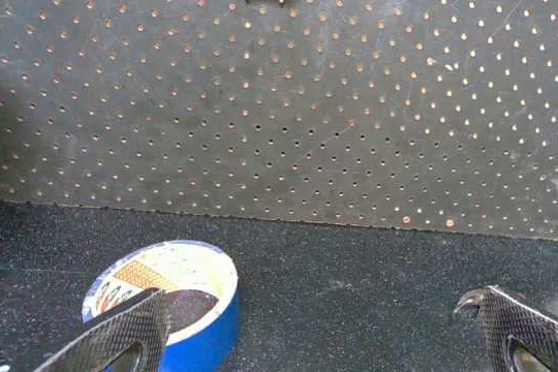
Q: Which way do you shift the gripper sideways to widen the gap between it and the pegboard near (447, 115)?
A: left
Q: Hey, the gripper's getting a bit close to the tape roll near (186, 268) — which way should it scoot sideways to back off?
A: right
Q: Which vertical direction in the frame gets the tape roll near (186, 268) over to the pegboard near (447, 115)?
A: up
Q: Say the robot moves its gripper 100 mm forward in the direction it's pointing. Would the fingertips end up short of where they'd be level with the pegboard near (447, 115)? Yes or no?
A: yes
